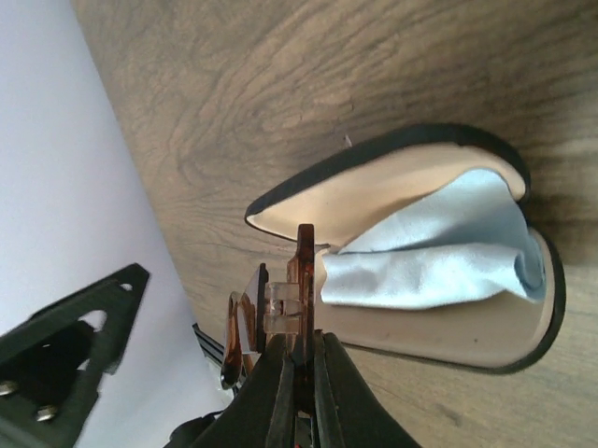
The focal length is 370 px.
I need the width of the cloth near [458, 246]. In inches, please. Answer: Around 1.8 inches.
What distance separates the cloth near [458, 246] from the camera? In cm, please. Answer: Around 13.4 centimetres.
